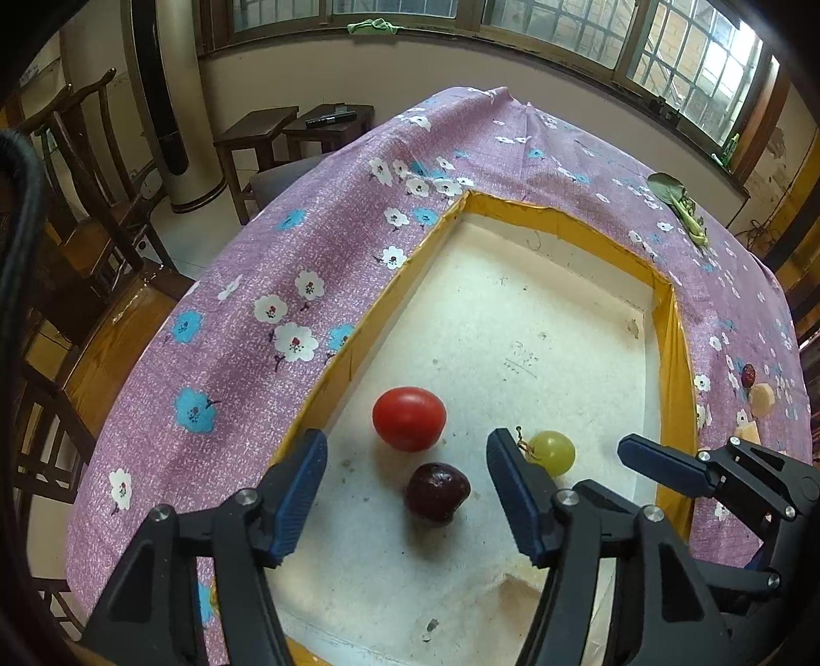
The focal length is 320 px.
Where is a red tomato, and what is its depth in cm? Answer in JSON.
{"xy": [408, 417], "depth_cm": 13.1}
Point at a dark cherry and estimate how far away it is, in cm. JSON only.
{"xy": [436, 488], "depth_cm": 12.1}
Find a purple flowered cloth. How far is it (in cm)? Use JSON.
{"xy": [200, 417], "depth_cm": 13.1}
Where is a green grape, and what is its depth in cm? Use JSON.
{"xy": [551, 449], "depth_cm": 13.5}
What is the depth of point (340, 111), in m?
0.959
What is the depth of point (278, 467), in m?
0.090
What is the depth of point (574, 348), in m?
0.189
